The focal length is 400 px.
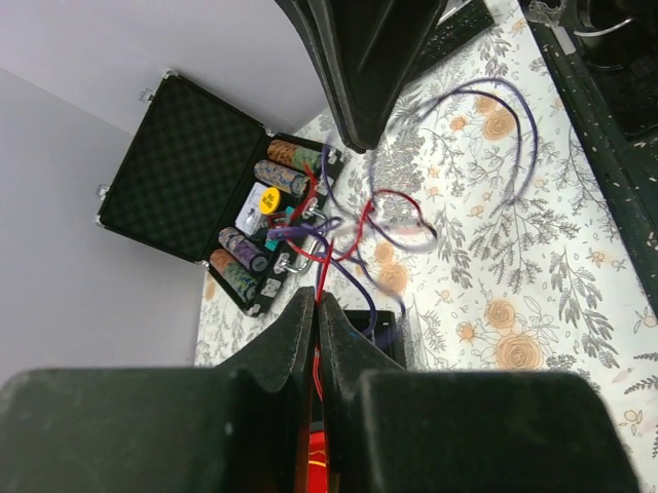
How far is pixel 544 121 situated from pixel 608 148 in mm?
72

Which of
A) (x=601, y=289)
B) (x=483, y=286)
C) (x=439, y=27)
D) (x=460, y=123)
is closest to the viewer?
(x=601, y=289)

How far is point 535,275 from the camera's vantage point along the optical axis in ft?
1.24

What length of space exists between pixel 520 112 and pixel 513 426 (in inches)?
19.40

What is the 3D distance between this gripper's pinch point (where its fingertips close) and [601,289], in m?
0.30

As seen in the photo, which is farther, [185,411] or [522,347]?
[522,347]

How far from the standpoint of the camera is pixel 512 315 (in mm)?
382

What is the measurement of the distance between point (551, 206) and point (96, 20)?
27.54 inches

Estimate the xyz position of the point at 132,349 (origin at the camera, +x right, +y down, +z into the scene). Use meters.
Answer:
(-0.333, 0.176, 0.707)

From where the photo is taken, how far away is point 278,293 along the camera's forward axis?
0.65 meters

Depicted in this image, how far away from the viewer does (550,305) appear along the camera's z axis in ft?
1.18

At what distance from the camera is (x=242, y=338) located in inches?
27.07

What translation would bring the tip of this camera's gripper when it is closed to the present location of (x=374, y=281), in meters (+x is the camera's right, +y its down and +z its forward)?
(0.070, 0.023, 0.368)

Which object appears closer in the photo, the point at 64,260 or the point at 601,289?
the point at 601,289

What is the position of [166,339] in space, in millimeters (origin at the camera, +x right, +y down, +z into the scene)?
(-293, 169, 761)

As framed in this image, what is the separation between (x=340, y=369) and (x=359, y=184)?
53.9 centimetres

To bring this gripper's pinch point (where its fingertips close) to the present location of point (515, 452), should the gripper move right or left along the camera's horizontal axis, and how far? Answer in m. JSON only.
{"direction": "right", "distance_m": 0.016}

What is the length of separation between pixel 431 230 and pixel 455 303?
97mm

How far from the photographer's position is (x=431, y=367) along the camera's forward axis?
0.42 m

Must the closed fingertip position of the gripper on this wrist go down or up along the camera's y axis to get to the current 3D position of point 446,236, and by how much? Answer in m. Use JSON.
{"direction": "up", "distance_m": 0.033}

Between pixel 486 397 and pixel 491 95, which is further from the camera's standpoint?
pixel 491 95

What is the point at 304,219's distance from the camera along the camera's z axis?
0.62 m

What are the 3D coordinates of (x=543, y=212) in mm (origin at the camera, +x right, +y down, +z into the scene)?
(218, -37, 392)

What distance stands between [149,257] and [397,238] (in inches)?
20.54

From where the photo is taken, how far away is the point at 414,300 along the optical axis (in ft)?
1.53

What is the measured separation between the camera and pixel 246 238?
71.9 cm

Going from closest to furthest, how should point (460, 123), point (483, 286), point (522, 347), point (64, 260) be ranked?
point (522, 347) < point (483, 286) < point (460, 123) < point (64, 260)
